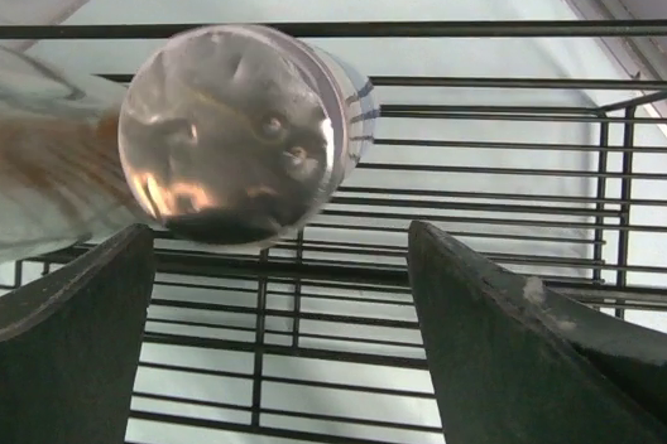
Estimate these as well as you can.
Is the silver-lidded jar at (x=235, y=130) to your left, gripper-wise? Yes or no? Yes
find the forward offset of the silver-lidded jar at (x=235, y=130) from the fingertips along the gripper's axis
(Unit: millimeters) 8 mm from the fingertips.
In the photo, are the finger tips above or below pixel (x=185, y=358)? The finger tips appear above pixel (x=185, y=358) in the photo.
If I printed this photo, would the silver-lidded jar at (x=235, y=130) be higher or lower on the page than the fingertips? The silver-lidded jar at (x=235, y=130) is higher in the photo.
